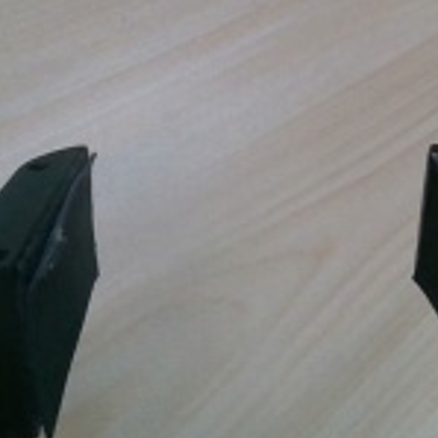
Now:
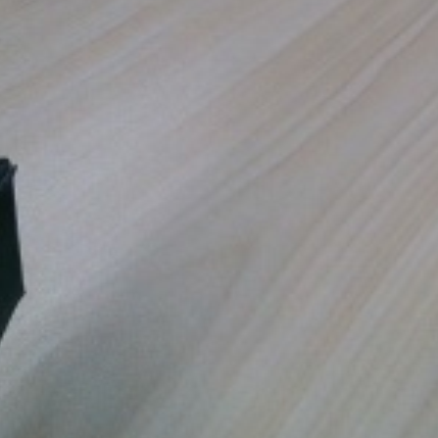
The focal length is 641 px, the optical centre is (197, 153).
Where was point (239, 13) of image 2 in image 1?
[346, 25]
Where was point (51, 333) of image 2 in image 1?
[143, 300]
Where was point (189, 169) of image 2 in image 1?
[280, 170]
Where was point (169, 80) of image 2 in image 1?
[273, 82]
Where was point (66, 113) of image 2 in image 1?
[177, 99]
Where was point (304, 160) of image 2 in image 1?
[385, 179]
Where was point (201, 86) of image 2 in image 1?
[301, 93]
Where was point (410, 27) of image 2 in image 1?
out of view
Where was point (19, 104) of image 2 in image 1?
[137, 84]
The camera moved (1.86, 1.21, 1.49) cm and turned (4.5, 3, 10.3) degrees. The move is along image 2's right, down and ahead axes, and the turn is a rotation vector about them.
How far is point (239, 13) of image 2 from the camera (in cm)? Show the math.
In image 1: (346, 25)
Lens distortion: small
Without the rotation = (346, 25) rotated by (-4.5, -3, -10.3) degrees = (289, 56)
Parallax in x = 289 - 239 = 50 px
Pixels from centre = 289 - 197 = 92 px
Depth = (focal length * move right - pixels from centre * move ahead) / parallax = (641 * 1.86 - 92 * 1.49) / 50 = (1192.26 - 137.08) / 50 = 1055.18 / 50 = 21.1 cm
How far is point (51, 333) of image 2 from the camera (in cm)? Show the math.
In image 1: (143, 300)
Lens distortion: small
Without the rotation = (143, 300) rotated by (-4.5, -3, -10.3) degrees = (140, 365)
Parallax in x = 140 - 51 = 89 px
Pixels from centre = 140 - 197 = -57 px
Depth = (focal length * move right - pixels from centre * move ahead) / parallax = (641 * 1.86 - (-57) * 1.49) / 89 = (1192.26 - (-84.93)) / 89 = 1277.19 / 89 = 14.4 cm
